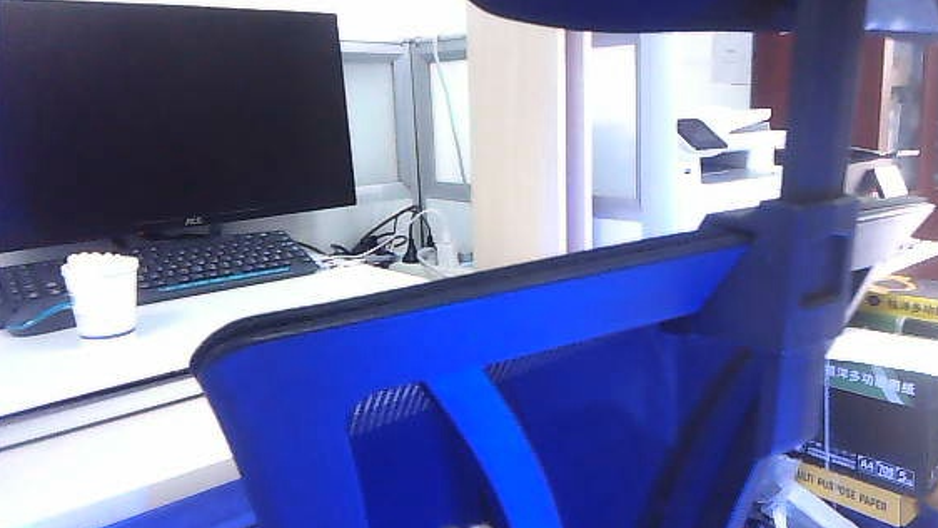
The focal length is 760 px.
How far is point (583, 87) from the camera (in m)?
1.068
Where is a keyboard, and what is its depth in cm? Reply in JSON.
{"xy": [181, 268], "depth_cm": 106.5}
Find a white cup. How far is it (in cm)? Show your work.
Location: (102, 279)
Edge pixels: (100, 254), (100, 338)
Apparent size = 338 − 254 = 84 px
Physical size ≈ 9.4 cm
Depth = focal length × physical size / apparent size = 760 × 9.4 / 84 = 85.0 cm
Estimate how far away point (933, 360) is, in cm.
151.3
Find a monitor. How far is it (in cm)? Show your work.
Location: (151, 117)
Edge pixels: (176, 7), (176, 226)
Apparent size = 226 − 7 = 219 px
Physical size ≈ 32.0 cm
Depth = focal length × physical size / apparent size = 760 × 32.0 / 219 = 111.1 cm
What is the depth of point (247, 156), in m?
1.194
